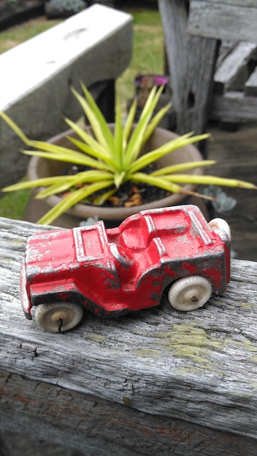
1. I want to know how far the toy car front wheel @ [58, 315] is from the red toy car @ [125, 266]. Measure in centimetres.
Estimated: 2.8 centimetres.
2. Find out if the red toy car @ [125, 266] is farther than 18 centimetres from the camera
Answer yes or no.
yes
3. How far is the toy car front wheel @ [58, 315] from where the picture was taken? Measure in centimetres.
22.8 centimetres or so.
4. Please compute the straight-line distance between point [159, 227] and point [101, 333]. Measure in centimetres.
Estimated: 4.3 centimetres.
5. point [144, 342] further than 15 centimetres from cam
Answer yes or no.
yes
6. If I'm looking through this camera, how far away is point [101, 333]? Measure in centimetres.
It's 23.5 centimetres away.
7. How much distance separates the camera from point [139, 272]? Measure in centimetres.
It's about 23.7 centimetres away.
